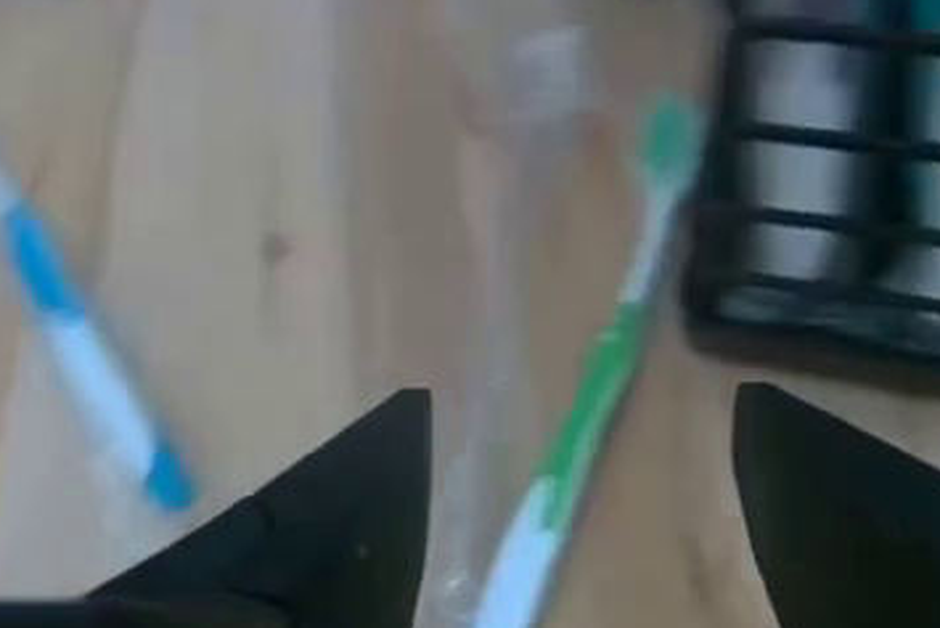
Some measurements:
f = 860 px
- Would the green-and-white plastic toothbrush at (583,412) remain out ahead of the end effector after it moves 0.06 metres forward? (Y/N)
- Y
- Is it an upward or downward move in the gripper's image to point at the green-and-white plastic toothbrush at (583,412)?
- Down
